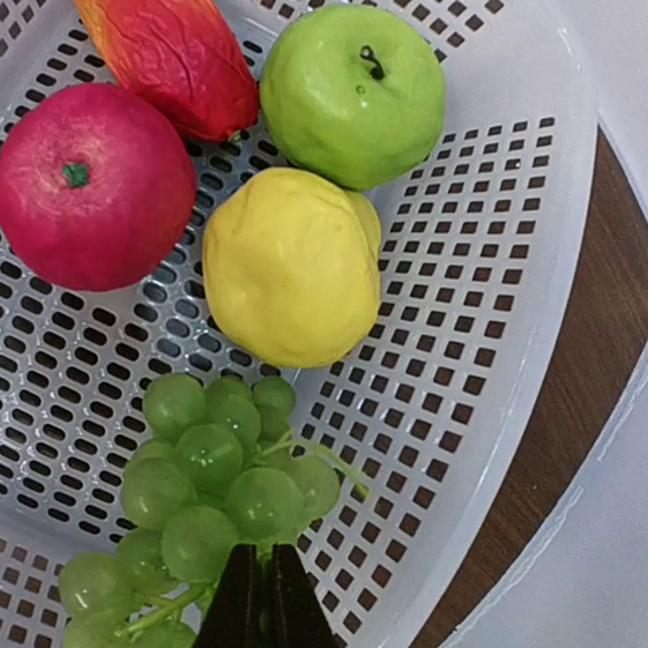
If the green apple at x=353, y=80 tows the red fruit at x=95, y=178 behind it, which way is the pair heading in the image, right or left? right
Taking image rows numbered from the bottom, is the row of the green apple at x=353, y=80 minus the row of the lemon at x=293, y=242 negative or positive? positive
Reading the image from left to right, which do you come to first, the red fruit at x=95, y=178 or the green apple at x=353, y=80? the red fruit
